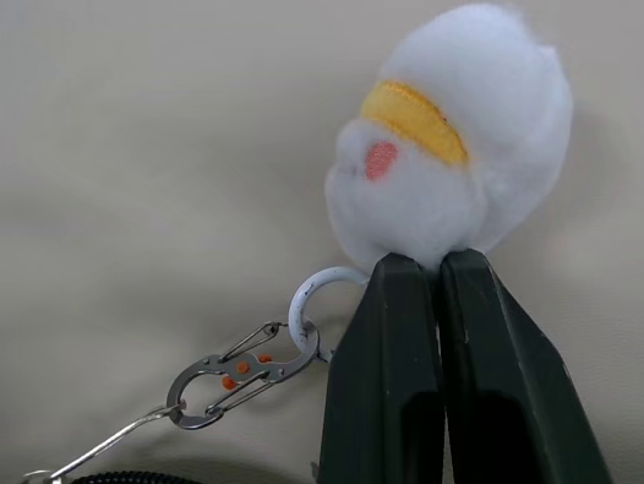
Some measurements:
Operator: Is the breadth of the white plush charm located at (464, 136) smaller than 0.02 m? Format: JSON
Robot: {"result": false}
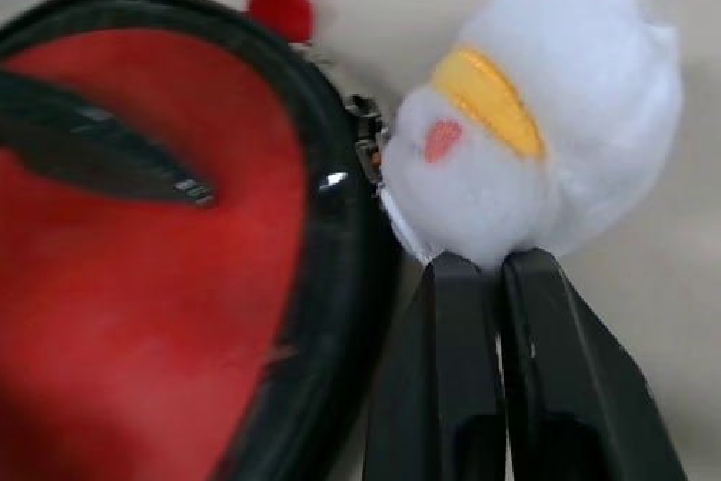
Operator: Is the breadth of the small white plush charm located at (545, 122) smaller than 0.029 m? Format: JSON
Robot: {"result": false}
